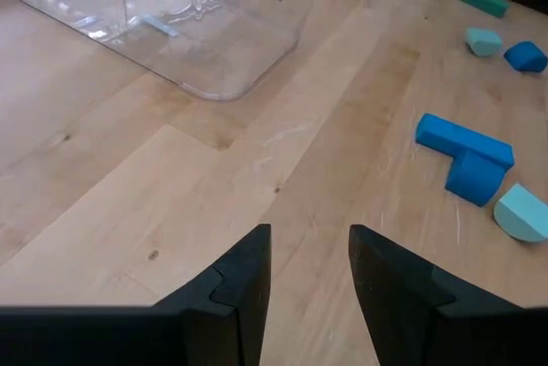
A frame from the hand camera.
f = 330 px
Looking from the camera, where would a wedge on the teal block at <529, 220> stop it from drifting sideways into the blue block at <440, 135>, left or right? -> Left
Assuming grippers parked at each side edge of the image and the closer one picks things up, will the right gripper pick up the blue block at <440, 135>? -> Yes
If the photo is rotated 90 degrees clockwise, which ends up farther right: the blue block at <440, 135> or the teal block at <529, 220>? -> The blue block
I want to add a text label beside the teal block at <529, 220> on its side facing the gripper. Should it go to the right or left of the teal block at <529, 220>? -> Left
